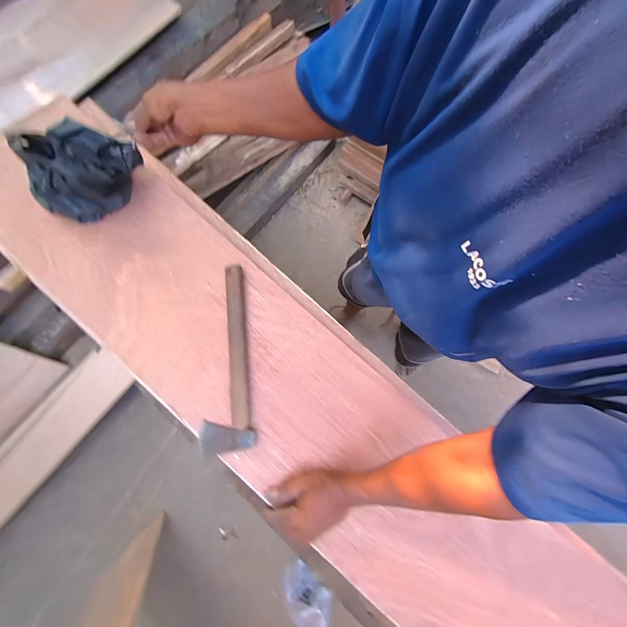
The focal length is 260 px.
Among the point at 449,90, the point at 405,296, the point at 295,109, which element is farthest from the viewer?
the point at 295,109

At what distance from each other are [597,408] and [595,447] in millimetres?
31

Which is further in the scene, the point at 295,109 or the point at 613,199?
the point at 295,109

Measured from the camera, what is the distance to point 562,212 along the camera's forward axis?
152mm

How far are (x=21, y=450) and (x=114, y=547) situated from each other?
52.6 cm

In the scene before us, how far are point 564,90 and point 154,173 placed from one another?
0.666 m

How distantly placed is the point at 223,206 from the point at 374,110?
1246mm

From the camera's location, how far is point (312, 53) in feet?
1.071

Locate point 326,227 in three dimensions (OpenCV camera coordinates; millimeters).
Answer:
(69, -467, 1432)

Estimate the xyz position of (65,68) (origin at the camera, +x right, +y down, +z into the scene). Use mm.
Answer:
(-849, -837, 900)

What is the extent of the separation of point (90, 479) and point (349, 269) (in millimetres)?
1388

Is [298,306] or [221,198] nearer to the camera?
[298,306]

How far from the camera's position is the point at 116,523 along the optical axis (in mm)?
1066

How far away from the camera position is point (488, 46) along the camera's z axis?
16.3 centimetres

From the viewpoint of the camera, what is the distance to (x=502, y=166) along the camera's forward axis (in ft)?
0.573

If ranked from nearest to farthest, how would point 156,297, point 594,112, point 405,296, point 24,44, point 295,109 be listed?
point 594,112
point 405,296
point 295,109
point 156,297
point 24,44

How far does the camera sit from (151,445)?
1178mm

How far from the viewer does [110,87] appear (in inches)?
38.93

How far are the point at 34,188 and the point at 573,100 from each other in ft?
2.443

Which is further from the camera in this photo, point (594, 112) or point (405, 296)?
point (405, 296)

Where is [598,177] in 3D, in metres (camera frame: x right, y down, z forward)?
(0.146, -0.069, 0.135)

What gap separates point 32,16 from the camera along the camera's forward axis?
96.2cm

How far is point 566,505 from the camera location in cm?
23.9
